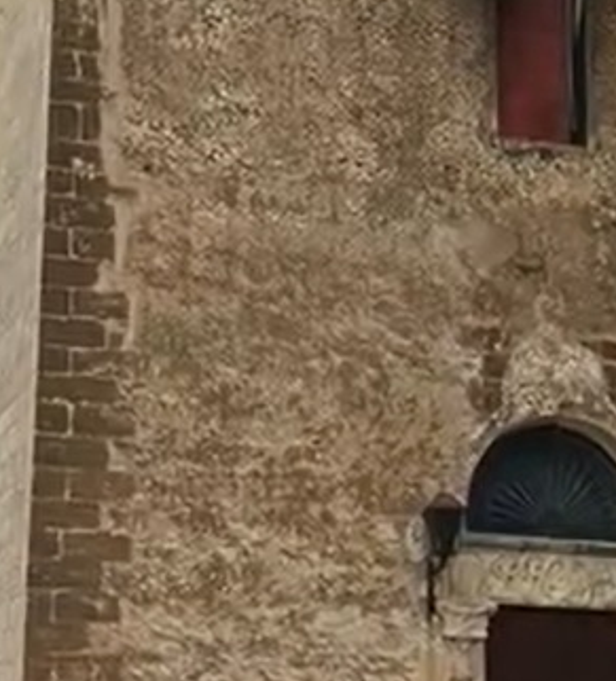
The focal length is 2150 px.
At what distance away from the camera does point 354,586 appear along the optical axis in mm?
12753

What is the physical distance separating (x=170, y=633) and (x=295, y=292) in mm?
2227

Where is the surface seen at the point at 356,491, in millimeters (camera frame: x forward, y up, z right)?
(12904, -908, 292)

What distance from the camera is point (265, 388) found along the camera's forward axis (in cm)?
1284

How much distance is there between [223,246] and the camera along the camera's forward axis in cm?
1296

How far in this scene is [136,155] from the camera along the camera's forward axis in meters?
12.9

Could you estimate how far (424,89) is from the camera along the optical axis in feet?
45.2

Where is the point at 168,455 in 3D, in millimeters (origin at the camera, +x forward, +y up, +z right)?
(12504, -668, -809)

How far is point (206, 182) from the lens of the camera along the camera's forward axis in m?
13.0

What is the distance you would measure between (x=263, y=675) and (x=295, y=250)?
258 centimetres

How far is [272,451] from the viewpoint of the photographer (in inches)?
502

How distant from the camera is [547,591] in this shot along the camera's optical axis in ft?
43.8

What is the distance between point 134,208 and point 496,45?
2.86 meters

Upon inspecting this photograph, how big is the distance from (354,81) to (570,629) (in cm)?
370

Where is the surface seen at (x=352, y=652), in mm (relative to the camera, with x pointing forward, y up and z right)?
(12652, -1833, 262)

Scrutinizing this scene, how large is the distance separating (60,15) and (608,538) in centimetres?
474

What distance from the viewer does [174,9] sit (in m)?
13.2

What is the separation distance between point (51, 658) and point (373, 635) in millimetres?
1973
